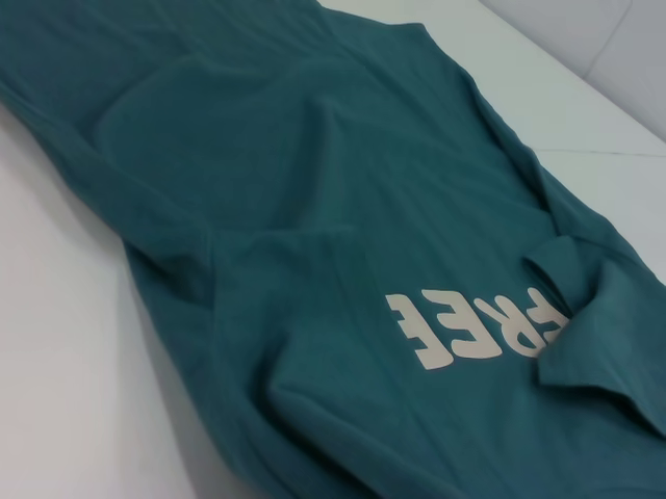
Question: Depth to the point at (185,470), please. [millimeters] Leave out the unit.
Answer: 241

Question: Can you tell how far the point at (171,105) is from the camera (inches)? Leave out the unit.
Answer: 17

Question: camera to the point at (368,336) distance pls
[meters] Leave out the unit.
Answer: 0.32

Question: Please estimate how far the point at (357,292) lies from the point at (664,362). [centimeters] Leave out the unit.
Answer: 22

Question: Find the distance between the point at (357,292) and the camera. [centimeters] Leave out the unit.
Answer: 34

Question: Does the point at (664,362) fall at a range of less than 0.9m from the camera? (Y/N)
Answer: Y

